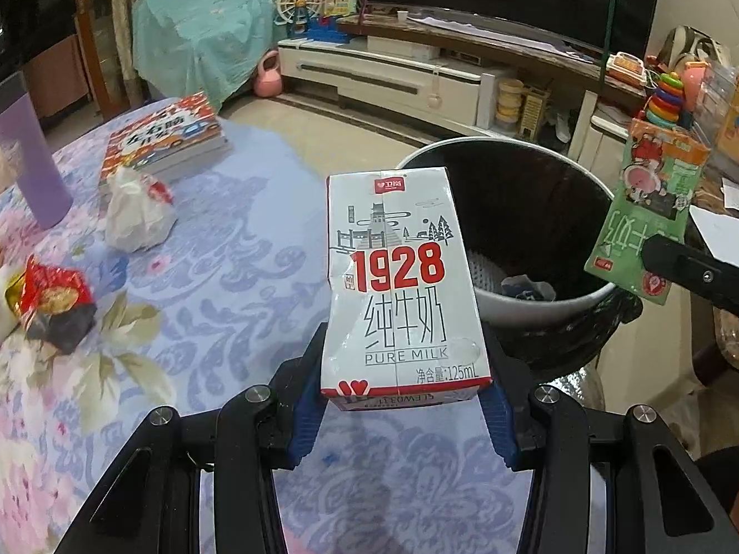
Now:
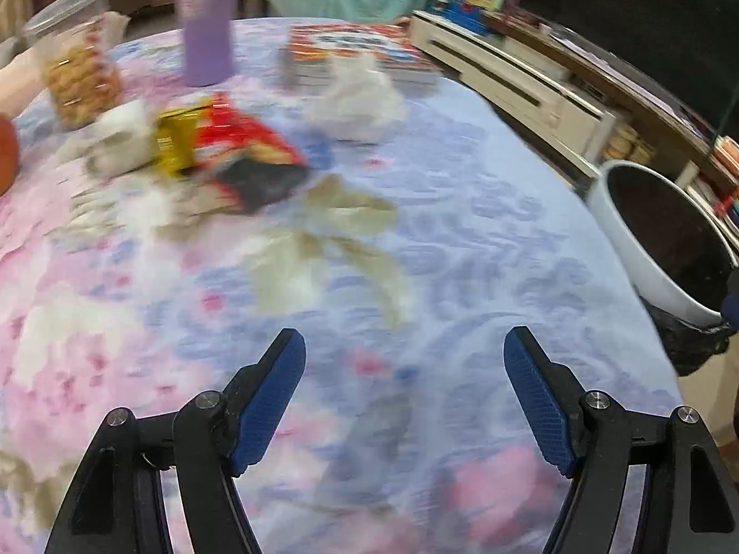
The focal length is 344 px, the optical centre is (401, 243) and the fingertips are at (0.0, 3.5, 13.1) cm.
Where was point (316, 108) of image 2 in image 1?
[107, 230]
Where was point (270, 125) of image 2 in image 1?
[78, 262]
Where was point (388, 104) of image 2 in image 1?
[146, 208]
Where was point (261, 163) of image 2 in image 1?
[54, 315]
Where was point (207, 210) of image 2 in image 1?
[51, 355]
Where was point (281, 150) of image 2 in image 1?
[73, 292]
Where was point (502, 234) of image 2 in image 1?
[257, 303]
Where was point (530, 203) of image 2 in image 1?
[289, 255]
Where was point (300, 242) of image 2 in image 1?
[100, 366]
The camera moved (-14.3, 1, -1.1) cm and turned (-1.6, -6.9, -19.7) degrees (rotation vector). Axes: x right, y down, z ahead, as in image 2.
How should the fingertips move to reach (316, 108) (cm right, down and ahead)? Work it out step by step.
Same point in image 1: (107, 230)
Lens distortion: too large to triangulate
Depth by eye ~ 25.6 cm
Right of the camera ~ -6.9 cm
Down from the camera ~ -10.8 cm
From the fingertips = (right, down, depth) - fingertips = (-6.9, -10.8, 25.6) - (0.0, 3.5, 13.1) = (-6.9, -14.3, 12.5) cm
Between the fingers? no
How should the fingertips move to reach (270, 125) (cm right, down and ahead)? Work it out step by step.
Same point in image 1: (78, 262)
Lens distortion: too large to triangulate
Depth by eye ~ 27.1 cm
Right of the camera ~ -11.3 cm
Down from the camera ~ -10.2 cm
From the fingertips = (right, down, depth) - fingertips = (-11.3, -10.2, 27.1) - (0.0, 3.5, 13.1) = (-11.3, -13.7, 14.0) cm
Between the fingers? no
